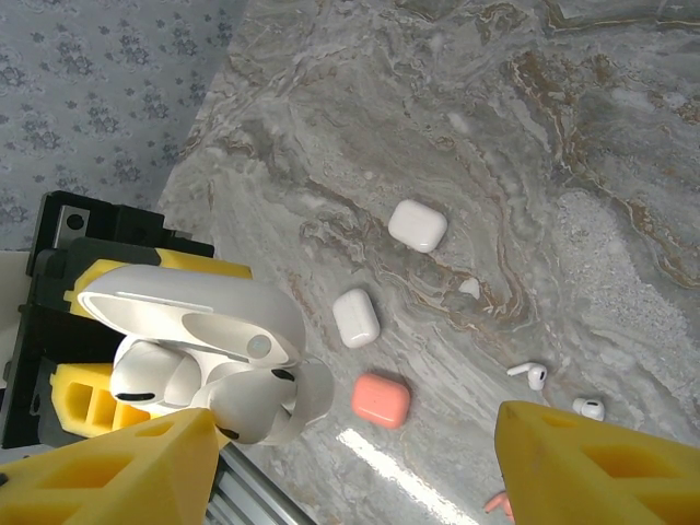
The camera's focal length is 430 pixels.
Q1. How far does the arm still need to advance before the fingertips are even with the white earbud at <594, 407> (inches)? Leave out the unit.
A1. 7.2

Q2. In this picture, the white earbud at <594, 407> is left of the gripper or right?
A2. right

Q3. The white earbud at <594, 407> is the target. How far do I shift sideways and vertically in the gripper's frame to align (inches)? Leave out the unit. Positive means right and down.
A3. 7.5, 6.9

